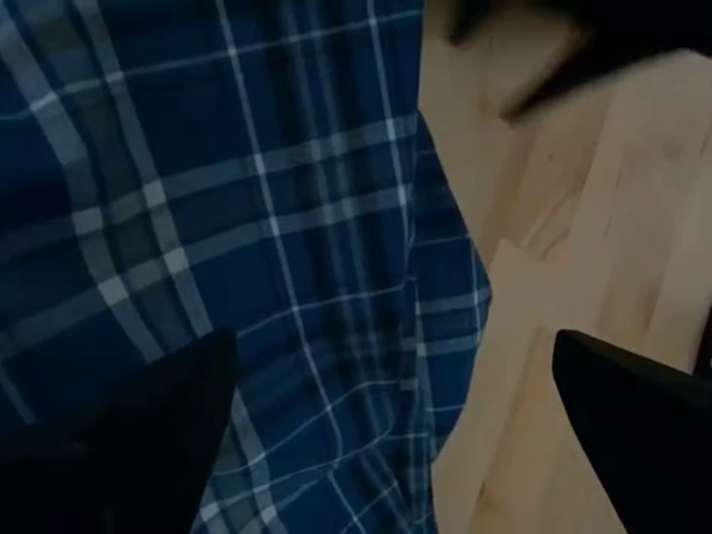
Depth to the plaid near column 178, row 223, please. 17.2 centimetres.
What's the distance from my viewpoint to the spot at pixel column 659, row 122? 33.0 centimetres.
Distance of the spot at pixel column 524, row 46 from the lens? 28.4 centimetres.
Out of the spot at pixel column 97, row 380 and the spot at pixel column 456, row 132, which one is the farther away? The spot at pixel column 456, row 132.
The spot at pixel column 594, row 128 is how far from the plaid near column 178, row 223? 26.4 centimetres.
Please report the distance between the lens and the spot at pixel column 594, row 128. 30.5 centimetres.
What's the as-the-crow-flies distance from the spot at pixel column 524, row 46 to the spot at pixel column 659, row 122? 12.4 centimetres.
